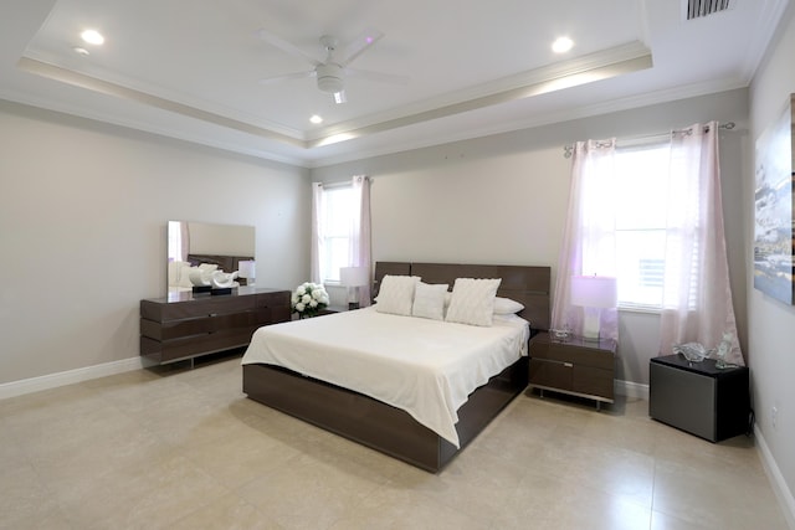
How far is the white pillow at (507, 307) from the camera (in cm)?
389.8
